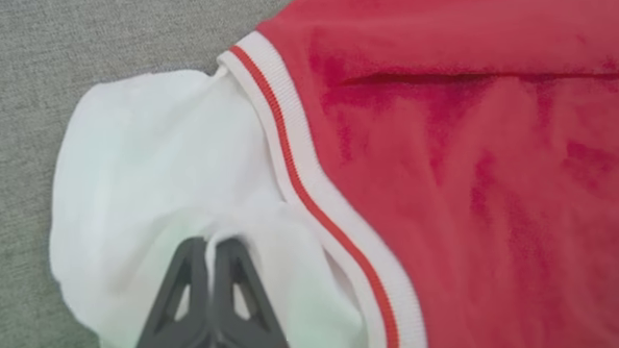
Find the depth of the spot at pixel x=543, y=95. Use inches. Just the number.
8.6
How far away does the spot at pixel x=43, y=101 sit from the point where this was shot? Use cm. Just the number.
15.5
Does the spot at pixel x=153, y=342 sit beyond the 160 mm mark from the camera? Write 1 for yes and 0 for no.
0
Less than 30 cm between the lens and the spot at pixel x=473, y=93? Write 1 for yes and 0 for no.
1
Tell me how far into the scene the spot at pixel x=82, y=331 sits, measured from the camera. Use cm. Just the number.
12.9
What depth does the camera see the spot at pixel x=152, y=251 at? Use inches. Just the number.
5.2
